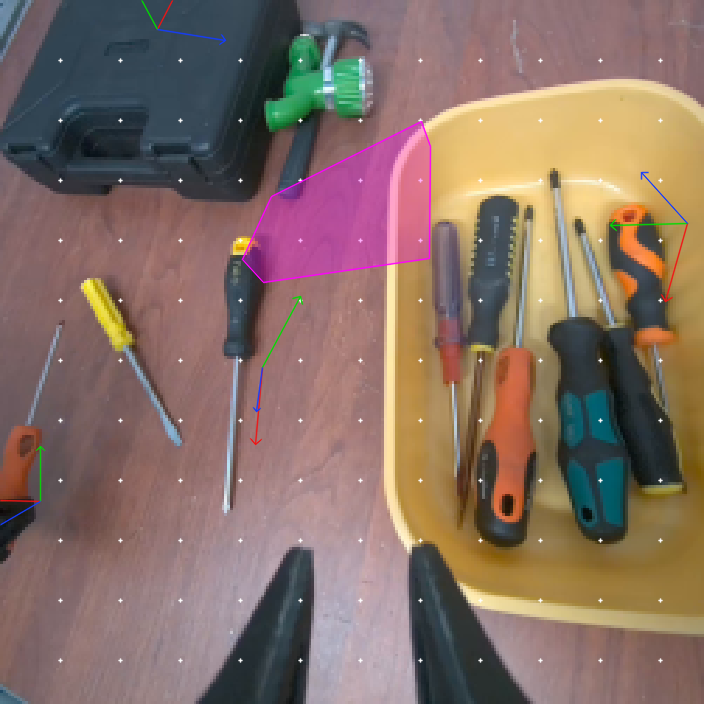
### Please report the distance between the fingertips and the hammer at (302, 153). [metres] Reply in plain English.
From the fingertips, the distance to the hammer at (302, 153) comes to 0.307 m.

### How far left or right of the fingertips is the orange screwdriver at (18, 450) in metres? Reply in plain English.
The off-center distance of the orange screwdriver at (18, 450) from the gripper centerline is 0.258 m left.

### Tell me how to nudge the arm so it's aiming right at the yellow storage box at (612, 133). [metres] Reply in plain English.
The alignment correction needed for the yellow storage box at (612, 133) in the gripper's own frame is 0.143 m right and 0.089 m up.

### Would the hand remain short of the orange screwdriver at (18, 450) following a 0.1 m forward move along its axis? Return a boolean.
True

